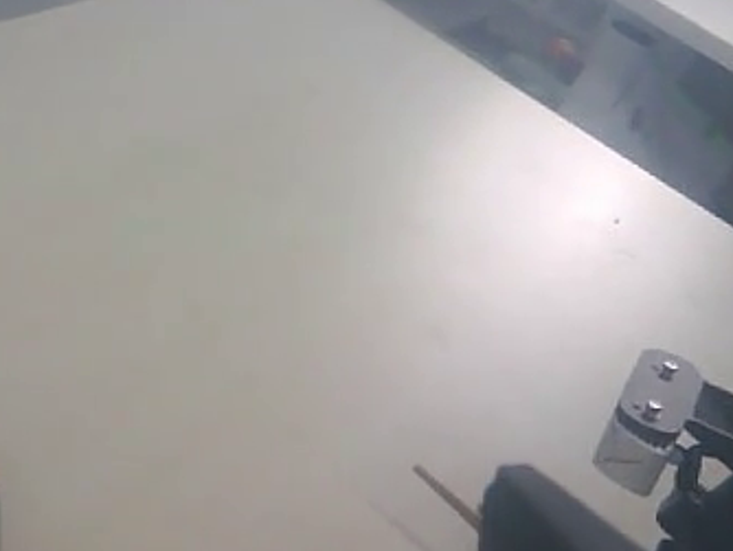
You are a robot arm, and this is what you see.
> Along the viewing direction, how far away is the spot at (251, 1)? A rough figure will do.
91 cm
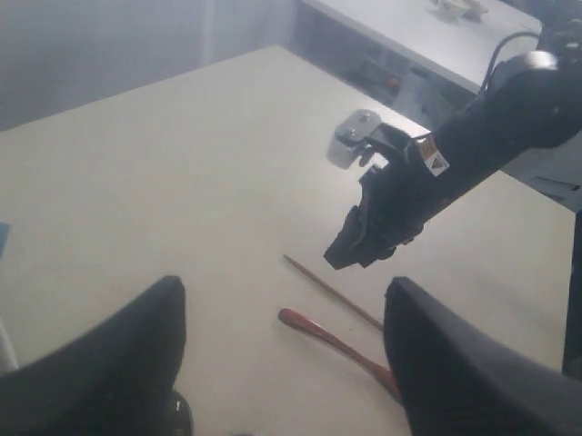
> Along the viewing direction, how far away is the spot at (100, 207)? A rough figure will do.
52 cm
